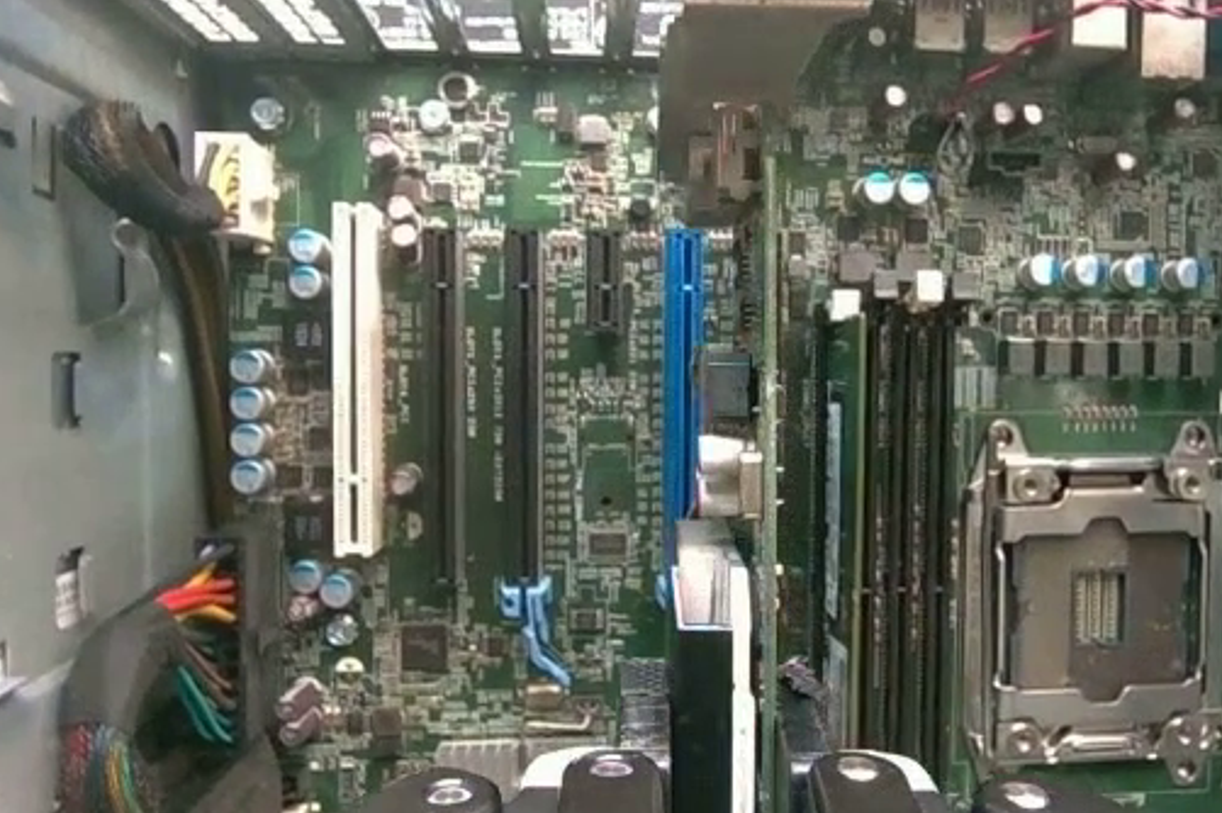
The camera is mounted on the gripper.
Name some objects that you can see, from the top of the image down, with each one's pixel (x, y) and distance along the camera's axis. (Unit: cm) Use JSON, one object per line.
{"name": "black cable bundle", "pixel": [113, 152], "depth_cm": 17.8}
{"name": "black cable bundle", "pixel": [195, 271], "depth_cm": 22.6}

